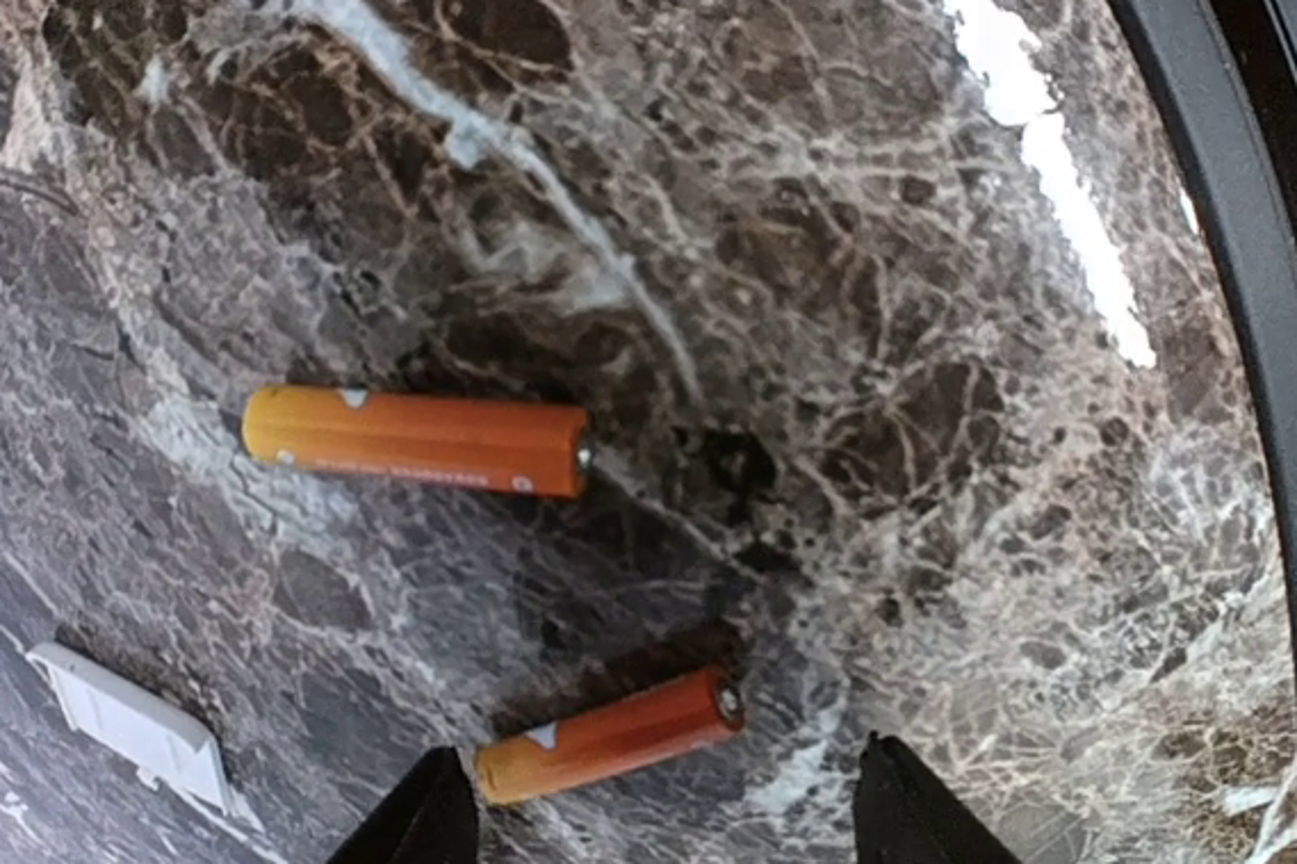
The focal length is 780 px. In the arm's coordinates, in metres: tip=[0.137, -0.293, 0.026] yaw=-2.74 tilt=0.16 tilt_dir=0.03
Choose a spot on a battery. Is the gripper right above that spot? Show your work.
Battery: pixel (447, 443)
Where the gripper would land: (674, 742)
Offset right in the image ≈ -0.025 m
Offset up in the image ≈ 0.045 m
Image right, in the arm's axes = (cos(yaw), sin(yaw)) = (cos(-2.74), sin(-2.74)) = (-0.920, -0.391)
Image up, in the arm's axes = (-sin(yaw), cos(yaw)) = (0.391, -0.920)
Move = offset right × image right + offset up × image up = -0.025 × (-0.920, -0.391) + 0.045 × (0.391, -0.920) = (0.041, -0.032) m
Target = tip + move = (0.137, -0.293) + (0.041, -0.032) = (0.178, -0.325) m
Distance to move = √(0.041² + (-0.032)²) = 0.052 m
Lined up (within 0.02 m)? 0.052 ≥ 0.02, so no
